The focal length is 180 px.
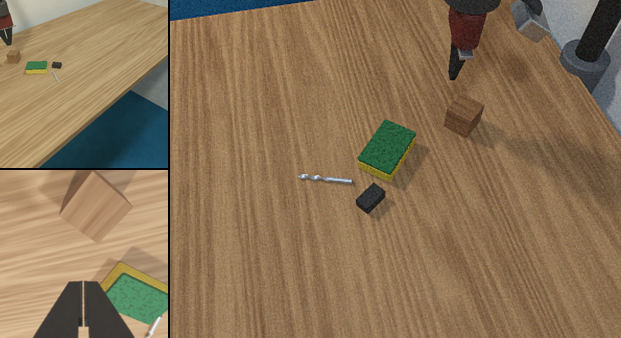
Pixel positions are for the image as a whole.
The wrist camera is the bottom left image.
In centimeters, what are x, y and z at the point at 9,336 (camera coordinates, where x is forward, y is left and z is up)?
(32.0, 13.5, -14.9)

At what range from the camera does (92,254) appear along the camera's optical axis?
23.0cm

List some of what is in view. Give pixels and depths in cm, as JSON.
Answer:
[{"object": "sponge", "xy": [138, 294], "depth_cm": 22.9}, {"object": "cube", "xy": [94, 206], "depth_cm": 15.0}]

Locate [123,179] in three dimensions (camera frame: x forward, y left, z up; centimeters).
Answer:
(18.2, -3.9, 7.6)

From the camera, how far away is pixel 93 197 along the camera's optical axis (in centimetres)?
14.6

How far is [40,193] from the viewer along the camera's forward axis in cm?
18.7

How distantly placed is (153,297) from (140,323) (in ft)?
0.311

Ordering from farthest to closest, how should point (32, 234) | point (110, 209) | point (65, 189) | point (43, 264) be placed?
1. point (43, 264)
2. point (32, 234)
3. point (65, 189)
4. point (110, 209)

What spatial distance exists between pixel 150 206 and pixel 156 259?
0.073 metres

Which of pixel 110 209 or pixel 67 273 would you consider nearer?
pixel 110 209

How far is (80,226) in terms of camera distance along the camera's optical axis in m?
0.160

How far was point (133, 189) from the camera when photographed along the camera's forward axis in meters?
0.188

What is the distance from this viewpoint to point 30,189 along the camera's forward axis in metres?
0.185

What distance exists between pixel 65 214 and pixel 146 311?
177 mm

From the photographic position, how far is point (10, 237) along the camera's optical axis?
0.215 m

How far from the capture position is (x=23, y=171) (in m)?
0.176

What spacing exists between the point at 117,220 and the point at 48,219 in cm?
8.4
